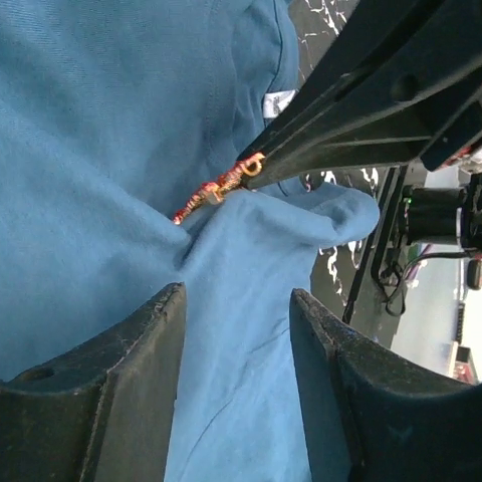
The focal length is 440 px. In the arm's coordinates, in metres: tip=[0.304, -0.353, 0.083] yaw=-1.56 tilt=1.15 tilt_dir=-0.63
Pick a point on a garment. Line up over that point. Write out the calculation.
Garment: at (35, 119)
Where the gripper would land: (137, 283)
Offset right in the picture ≈ -0.040 m
Offset up in the picture ≈ 0.060 m
Picture right, in the arm's axes = (cos(yaw), sin(yaw)) = (cos(-1.56), sin(-1.56)) = (0.011, -1.000)
Picture up, in the arm's axes = (-sin(yaw), cos(yaw)) = (1.000, 0.011)
Move = offset right · picture right + offset up · picture up = -0.040 · (0.011, -1.000) + 0.060 · (1.000, 0.011) = (0.060, 0.041) m
New position = tip + move = (0.304, -0.353) + (0.060, 0.041) = (0.364, -0.312) m
Distance to move = √(0.060² + 0.041²) = 0.073 m
Lined up before the move (within 0.02 m)? 0.073 ≥ 0.02, so no
